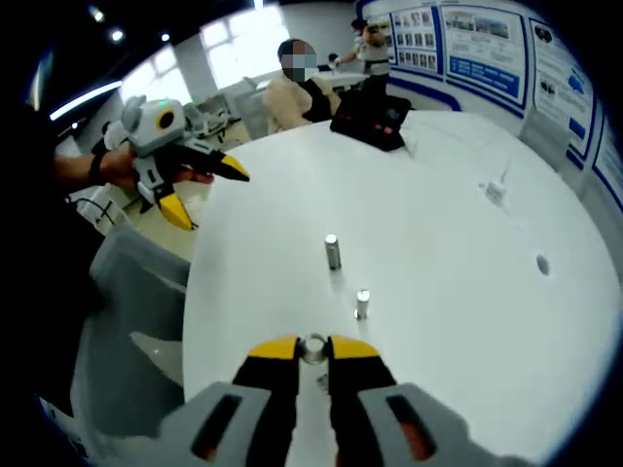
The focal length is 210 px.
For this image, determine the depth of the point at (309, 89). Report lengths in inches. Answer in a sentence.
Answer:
The point at (309, 89) is at a depth of 33.5 in.
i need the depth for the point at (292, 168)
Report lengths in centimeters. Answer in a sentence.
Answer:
The depth of the point at (292, 168) is 43.9 cm.
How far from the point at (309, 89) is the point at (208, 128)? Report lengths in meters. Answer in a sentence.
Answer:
Going straight from the point at (208, 128) to the point at (309, 89) covers 1.797 m.
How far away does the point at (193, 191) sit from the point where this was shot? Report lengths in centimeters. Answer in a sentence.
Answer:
Relative to the camera, the point at (193, 191) sits at a depth of 208.2 cm.
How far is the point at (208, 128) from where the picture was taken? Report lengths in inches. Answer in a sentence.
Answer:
From the lens, the point at (208, 128) is about 78.2 in away.
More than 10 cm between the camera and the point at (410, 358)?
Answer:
yes
